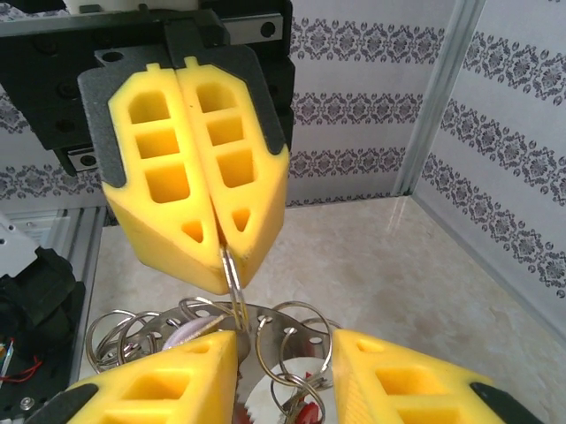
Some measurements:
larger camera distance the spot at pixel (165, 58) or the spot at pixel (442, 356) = the spot at pixel (442, 356)
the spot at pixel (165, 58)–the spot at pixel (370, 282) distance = 576 mm
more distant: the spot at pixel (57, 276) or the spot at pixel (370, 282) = the spot at pixel (370, 282)
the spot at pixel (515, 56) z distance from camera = 625 mm
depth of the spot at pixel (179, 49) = 107 mm
